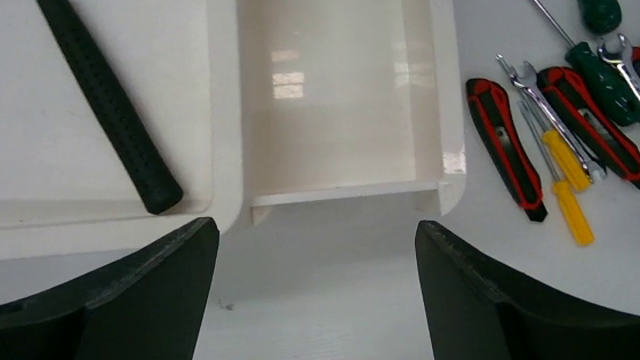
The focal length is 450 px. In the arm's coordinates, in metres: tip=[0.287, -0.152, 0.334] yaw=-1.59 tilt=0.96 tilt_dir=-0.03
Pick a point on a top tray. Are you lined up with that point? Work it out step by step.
Top tray: pixel (142, 10)
Where the gripper would land, going straight down: (320, 216)
Offset right in the image ≈ -0.094 m
Offset up in the image ≈ 0.111 m
Image right, in the arm's axes = (cos(yaw), sin(yaw)) = (cos(-1.59), sin(-1.59)) = (-0.019, -1.000)
Image up, in the arm's axes = (-sin(yaw), cos(yaw)) = (1.000, -0.019)
Move = offset right · image right + offset up · image up = -0.094 · (-0.019, -1.000) + 0.111 · (1.000, -0.019) = (0.113, 0.092) m
Goal = tip + move = (0.287, -0.152) + (0.113, 0.092) = (0.400, -0.060) m
Length of the move = √(0.113² + 0.092²) = 0.146 m
Lined up (within 0.02 m)? 0.146 ≥ 0.02, so no
